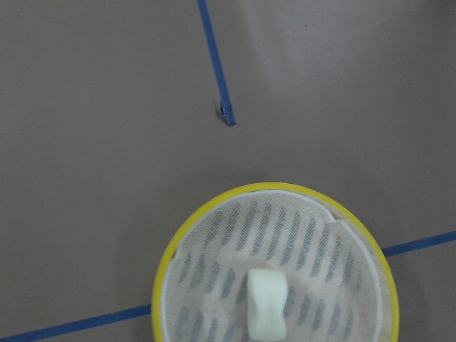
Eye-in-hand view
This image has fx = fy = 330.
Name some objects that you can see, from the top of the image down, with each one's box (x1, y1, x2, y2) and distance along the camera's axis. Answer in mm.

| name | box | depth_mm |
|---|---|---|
| blue tape | [197, 0, 236, 126] | 391 |
| blue tape | [382, 231, 456, 256] | 372 |
| white plastic object | [247, 269, 288, 342] | 319 |
| blue tape | [0, 304, 151, 342] | 340 |

